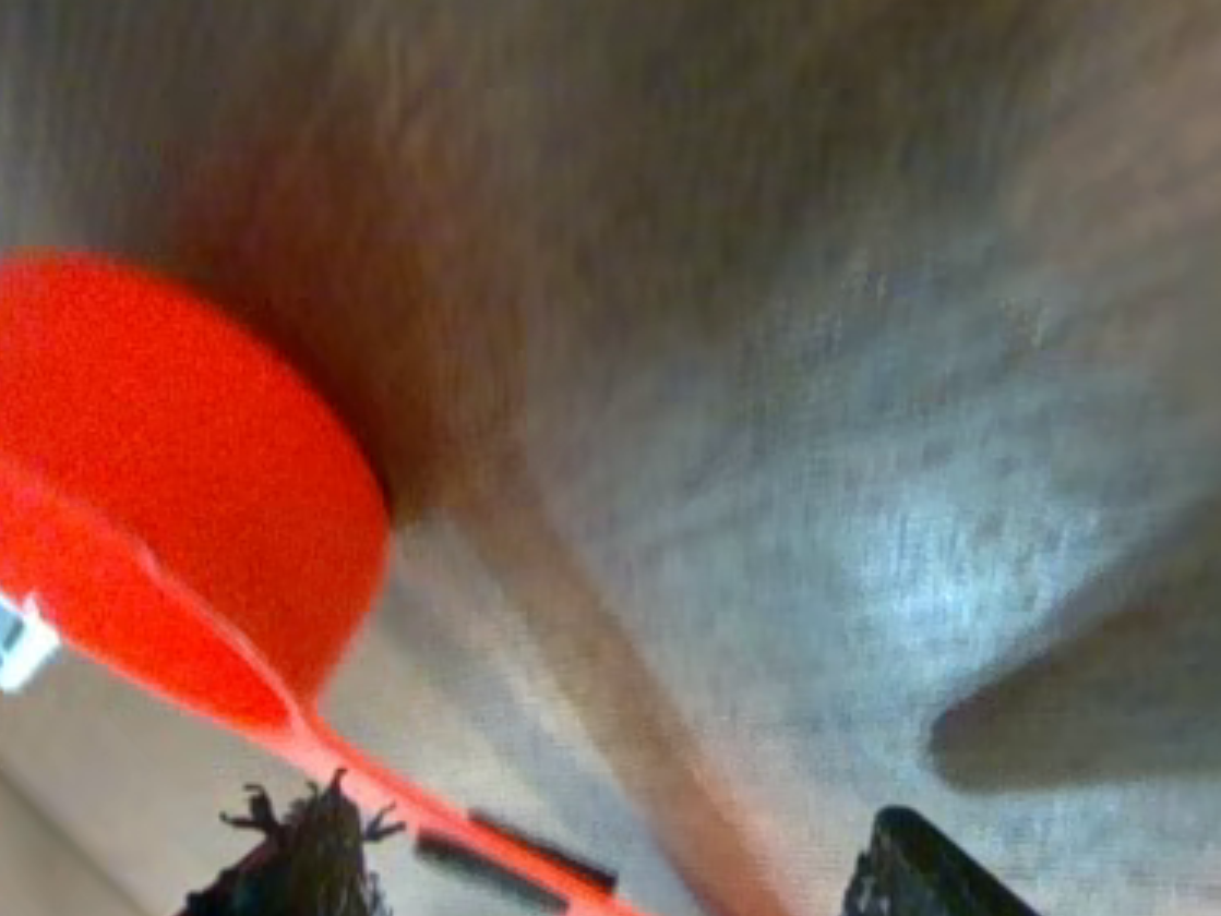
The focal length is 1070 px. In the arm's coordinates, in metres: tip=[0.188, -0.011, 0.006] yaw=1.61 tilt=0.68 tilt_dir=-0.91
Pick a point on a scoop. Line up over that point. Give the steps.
Scoop: pixel (90, 433)
Where the gripper would land: (738, 687)
Offset right in the picture ≈ -0.057 m
Offset up in the picture ≈ 0.023 m
Picture right, in the arm's axes = (cos(yaw), sin(yaw)) = (cos(1.61), sin(1.61)) = (-0.039, 0.999)
Picture up, in the arm's axes = (-sin(yaw), cos(yaw)) = (-0.999, -0.039)
Move = offset right · picture right + offset up · picture up = -0.057 · (-0.039, 0.999) + 0.023 · (-0.999, -0.039) = (-0.021, -0.058) m
New position = tip + move = (0.188, -0.011) + (-0.021, -0.058) = (0.167, -0.069) m
Distance to move = √((-0.021)² + (-0.058)²) = 0.062 m
Lined up to begin with (within 0.02 m)? 0.062 ≥ 0.02, so no
